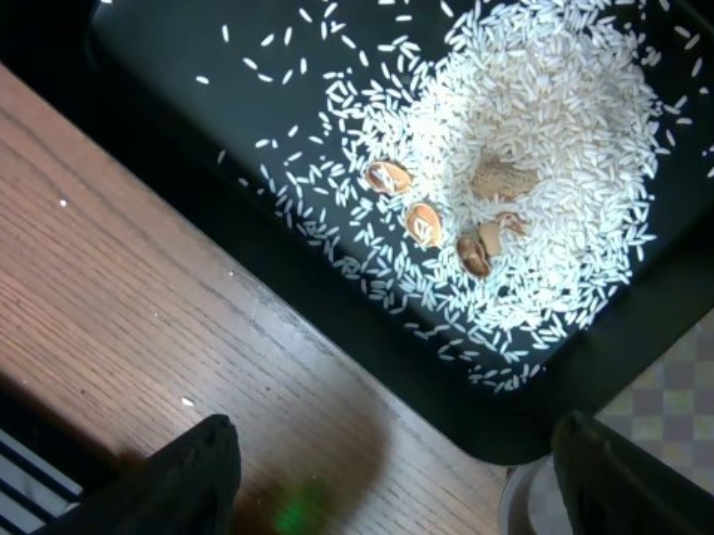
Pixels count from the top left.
How far away does the spot at pixel (345, 94) sit from the point where this was shot? Round it. Tell me briefly.
The spot at pixel (345, 94) sits about 20 cm away.
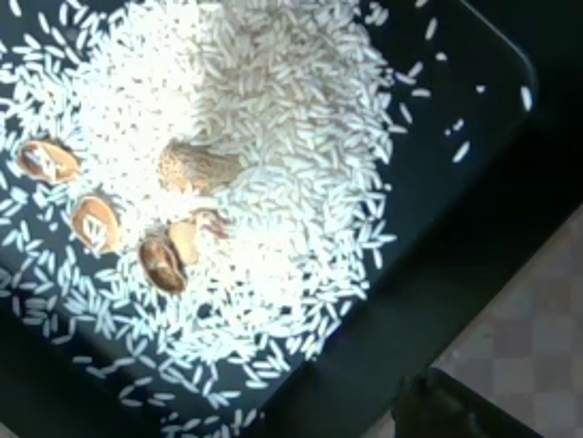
How far away does the spot at pixel (357, 13) sit from the point where this was shot? Round it. Tell me briefly.
The spot at pixel (357, 13) sits about 21 cm away.
